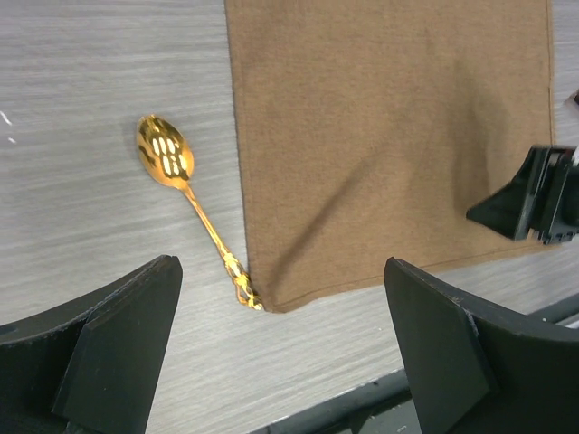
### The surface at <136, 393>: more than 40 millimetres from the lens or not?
Yes.

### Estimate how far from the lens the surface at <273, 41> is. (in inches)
I'd estimate 14.1 inches.

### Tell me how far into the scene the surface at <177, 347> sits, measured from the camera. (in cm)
That's 33.3 centimetres.

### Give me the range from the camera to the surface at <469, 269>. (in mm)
The surface at <469, 269> sits about 461 millimetres away.

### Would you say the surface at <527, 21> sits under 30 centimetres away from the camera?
No.

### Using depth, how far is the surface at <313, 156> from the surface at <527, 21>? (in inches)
approx 15.3 inches

